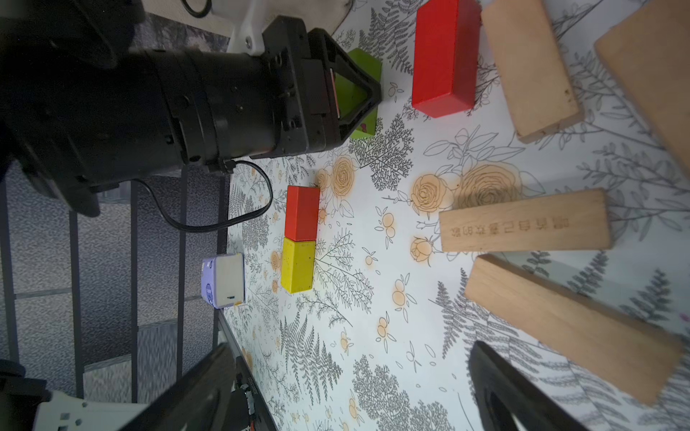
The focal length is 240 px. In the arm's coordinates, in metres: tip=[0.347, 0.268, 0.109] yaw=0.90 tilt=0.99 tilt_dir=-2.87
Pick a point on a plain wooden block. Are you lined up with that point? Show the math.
Plain wooden block: at (544, 110)
Going straight down, the gripper lands at: (467, 306)
Gap right in the image ≈ 0.047 m
Gap up in the image ≈ 0.100 m
Image right, in the arm's axes = (cos(yaw), sin(yaw)) = (cos(0.90), sin(0.90)) = (0.622, 0.783)
Image up, in the arm's axes = (-sin(yaw), cos(yaw)) = (-0.783, 0.622)
Move = gap right * image right + gap up * image up = 0.047 * (0.622, 0.783) + 0.100 * (-0.783, 0.622) = (-0.049, 0.099) m
Goal = tip + move = (0.347, 0.268) + (-0.049, 0.099) = (0.298, 0.367) m
Distance to move = sqrt((-0.049)^2 + 0.099^2) = 0.110 m
Lined up (within 0.02 m)? 0.110 >= 0.02, so no
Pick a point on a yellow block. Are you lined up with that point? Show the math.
Yellow block: at (298, 250)
Going straight down, the gripper lands at: (467, 306)
Gap right in the image ≈ -0.185 m
Gap up in the image ≈ 0.021 m
Image right, in the arm's axes = (cos(yaw), sin(yaw)) = (cos(0.90), sin(0.90)) = (0.622, 0.783)
Image up, in the arm's axes = (-sin(yaw), cos(yaw)) = (-0.783, 0.622)
Move = gap right * image right + gap up * image up = -0.185 * (0.622, 0.783) + 0.021 * (-0.783, 0.622) = (-0.132, -0.132) m
Goal = tip + move = (0.347, 0.268) + (-0.132, -0.132) = (0.215, 0.136) m
Distance to move = sqrt((-0.132)^2 + (-0.132)^2) = 0.187 m
Lined up (within 0.02 m)? 0.187 >= 0.02, so no
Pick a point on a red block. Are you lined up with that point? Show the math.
Red block: at (449, 20)
Going straight down, the gripper lands at: (467, 306)
Gap right in the image ≈ 0.007 m, ignoring height (the point only appears left of the landing spot because of the viewpoint)
Gap up in the image ≈ 0.158 m
Image right, in the arm's axes = (cos(yaw), sin(yaw)) = (cos(0.90), sin(0.90)) = (0.622, 0.783)
Image up, in the arm's axes = (-sin(yaw), cos(yaw)) = (-0.783, 0.622)
Move = gap right * image right + gap up * image up = 0.007 * (0.622, 0.783) + 0.158 * (-0.783, 0.622) = (-0.119, 0.104) m
Goal = tip + move = (0.347, 0.268) + (-0.119, 0.104) = (0.228, 0.372) m
Distance to move = sqrt((-0.119)^2 + 0.104^2) = 0.158 m
Lined up (within 0.02 m)? 0.158 >= 0.02, so no
